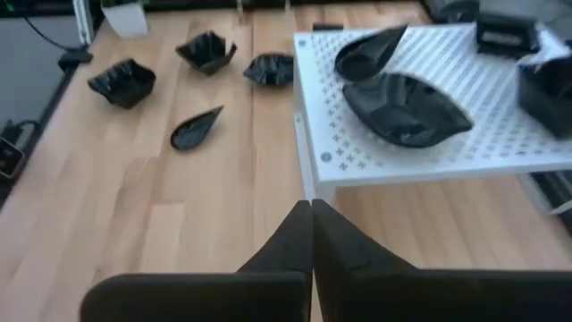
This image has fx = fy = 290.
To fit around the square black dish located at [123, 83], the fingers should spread 8 centimeters.
